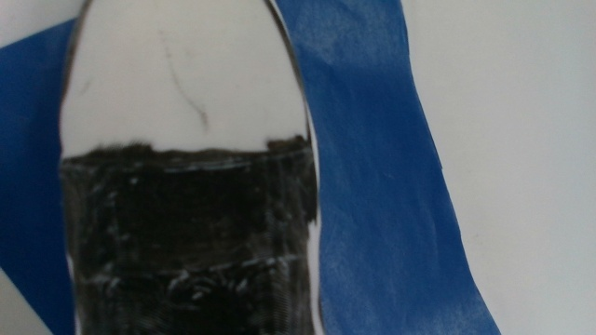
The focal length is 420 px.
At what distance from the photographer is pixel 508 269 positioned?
0.532ft

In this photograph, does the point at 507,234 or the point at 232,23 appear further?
the point at 507,234

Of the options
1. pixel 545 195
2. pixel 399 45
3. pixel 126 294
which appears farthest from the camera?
pixel 545 195

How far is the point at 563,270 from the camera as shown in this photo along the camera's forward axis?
0.169m

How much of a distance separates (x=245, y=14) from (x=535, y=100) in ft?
0.331

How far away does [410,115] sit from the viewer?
0.131 metres

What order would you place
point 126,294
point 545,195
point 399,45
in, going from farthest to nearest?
point 545,195 → point 399,45 → point 126,294

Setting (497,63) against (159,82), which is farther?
(497,63)

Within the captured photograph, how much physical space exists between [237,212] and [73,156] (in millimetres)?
37

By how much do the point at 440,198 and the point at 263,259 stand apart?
81 millimetres

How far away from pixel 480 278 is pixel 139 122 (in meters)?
0.136

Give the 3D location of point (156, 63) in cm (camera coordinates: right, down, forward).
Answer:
(-3.0, -2.2, 8.7)

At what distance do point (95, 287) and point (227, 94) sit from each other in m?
0.046

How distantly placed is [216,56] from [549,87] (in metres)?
0.112

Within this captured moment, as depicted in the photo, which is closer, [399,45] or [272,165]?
[272,165]

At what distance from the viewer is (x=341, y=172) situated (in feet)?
0.428

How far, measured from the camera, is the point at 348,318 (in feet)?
0.466

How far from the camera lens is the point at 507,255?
160 mm

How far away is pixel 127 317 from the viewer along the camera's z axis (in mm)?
78

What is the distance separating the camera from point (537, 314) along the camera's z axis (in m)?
0.173

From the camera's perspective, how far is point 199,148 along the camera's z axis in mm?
81

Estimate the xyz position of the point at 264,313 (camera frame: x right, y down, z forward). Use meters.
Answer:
(-0.007, 0.028, 0.082)

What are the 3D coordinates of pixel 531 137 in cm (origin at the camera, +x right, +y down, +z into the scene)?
(7.8, -1.1, 14.5)
